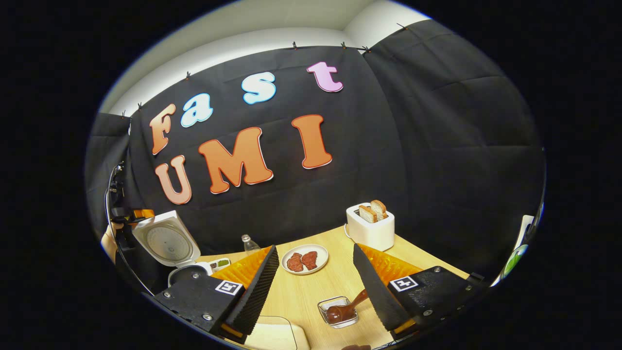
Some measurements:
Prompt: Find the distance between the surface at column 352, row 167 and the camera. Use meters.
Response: 0.839

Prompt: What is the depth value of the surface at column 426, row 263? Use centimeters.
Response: 33.2

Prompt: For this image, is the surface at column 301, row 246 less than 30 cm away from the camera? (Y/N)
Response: N

